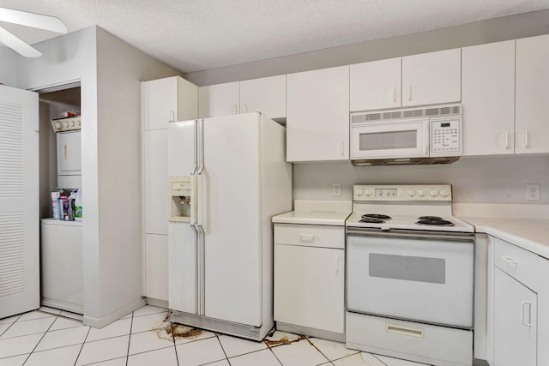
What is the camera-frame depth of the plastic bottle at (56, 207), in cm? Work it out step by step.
Opposite edges: (54, 191), (57, 219)
True span across the line of sight ~ 26.4 cm
Span in the image = sqrt((57 - 54)**2 + (219 - 191)**2) = 28 px
Focal length ~ 280 px
Depth = focal length * true span / span in the image = 280 * 26.4 / 28 = 264.0 cm
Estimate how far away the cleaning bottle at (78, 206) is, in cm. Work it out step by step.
Opposite edges: (78, 189), (78, 220)
True span across the line of sight ~ 28.7 cm
Span in the image = 220 - 189 = 31 px
Depth = focal length * true span / span in the image = 280 * 28.7 / 31 = 259.2 cm
